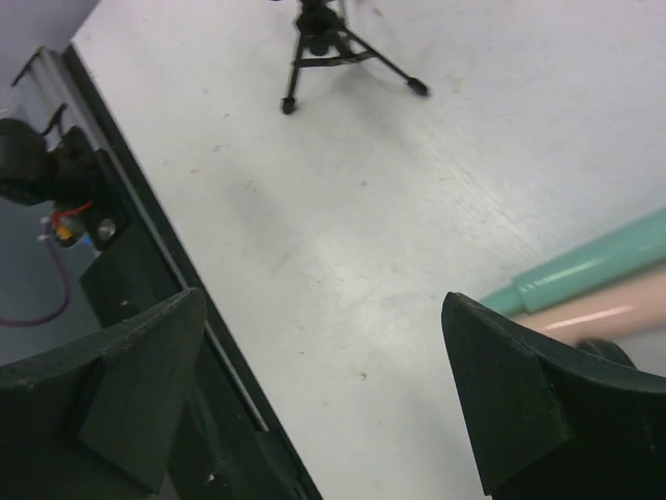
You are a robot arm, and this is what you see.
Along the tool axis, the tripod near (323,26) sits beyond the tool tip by 291 millimetres.
